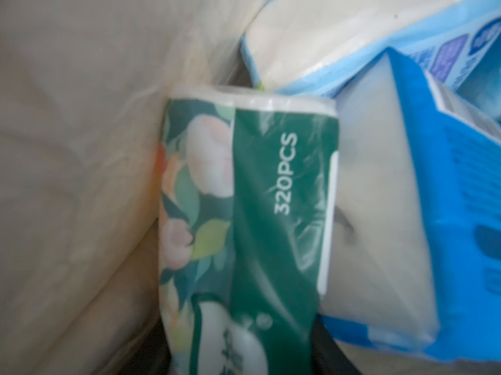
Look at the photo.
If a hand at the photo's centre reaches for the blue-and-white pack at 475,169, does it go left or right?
Right
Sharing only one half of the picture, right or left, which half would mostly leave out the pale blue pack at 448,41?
Left
